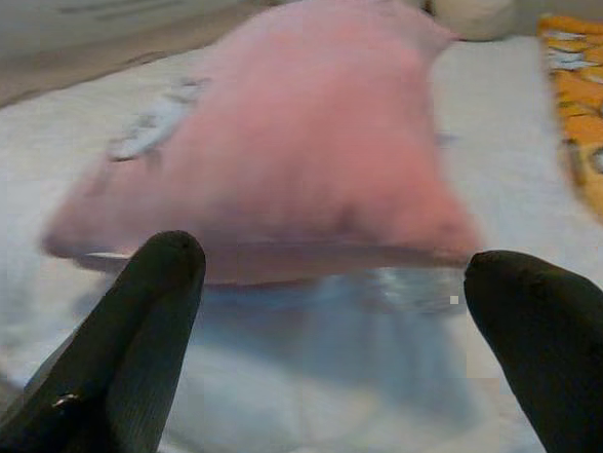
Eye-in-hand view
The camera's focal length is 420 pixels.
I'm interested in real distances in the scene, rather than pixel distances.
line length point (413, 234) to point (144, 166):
6 inches.
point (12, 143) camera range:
22 inches.
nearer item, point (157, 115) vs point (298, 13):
Point (157, 115).
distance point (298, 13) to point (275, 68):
5 inches.
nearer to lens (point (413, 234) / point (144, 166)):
Point (413, 234).
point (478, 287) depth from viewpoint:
4 inches.
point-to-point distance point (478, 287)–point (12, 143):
25 inches.
